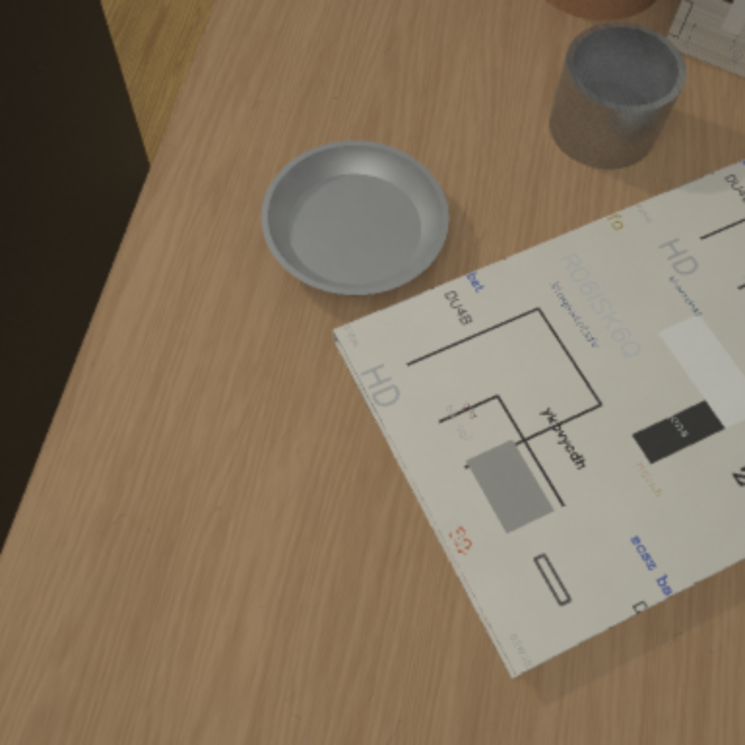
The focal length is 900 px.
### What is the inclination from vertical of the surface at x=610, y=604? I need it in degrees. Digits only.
90

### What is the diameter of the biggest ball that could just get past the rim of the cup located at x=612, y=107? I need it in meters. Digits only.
0.05

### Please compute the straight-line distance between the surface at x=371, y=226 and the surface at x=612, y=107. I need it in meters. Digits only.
0.12

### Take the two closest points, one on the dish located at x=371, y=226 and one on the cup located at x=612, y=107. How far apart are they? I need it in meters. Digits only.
0.07

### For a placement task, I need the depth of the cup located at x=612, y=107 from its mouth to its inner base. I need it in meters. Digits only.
0.04

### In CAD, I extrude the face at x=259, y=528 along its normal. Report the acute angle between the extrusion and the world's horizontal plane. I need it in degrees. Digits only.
90

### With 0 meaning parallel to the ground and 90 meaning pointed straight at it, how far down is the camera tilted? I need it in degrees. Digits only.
64

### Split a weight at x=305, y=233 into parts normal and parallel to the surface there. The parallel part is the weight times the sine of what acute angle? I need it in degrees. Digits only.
0

